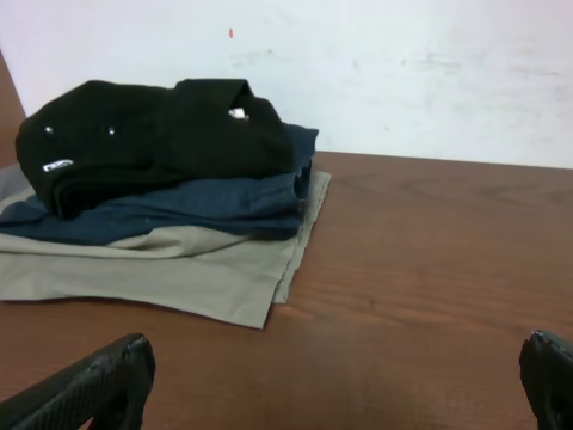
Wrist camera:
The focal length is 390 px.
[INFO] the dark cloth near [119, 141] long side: 24 cm
